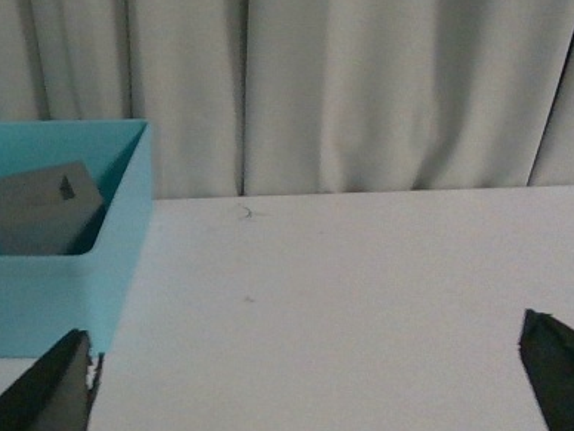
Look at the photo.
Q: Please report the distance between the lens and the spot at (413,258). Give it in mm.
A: 568 mm
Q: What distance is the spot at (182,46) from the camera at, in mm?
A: 552 mm
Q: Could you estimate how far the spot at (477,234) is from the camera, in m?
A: 0.604 m
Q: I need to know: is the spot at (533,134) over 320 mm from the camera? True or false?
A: true
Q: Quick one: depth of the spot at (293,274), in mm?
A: 540 mm
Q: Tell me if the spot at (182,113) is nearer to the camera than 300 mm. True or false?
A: false
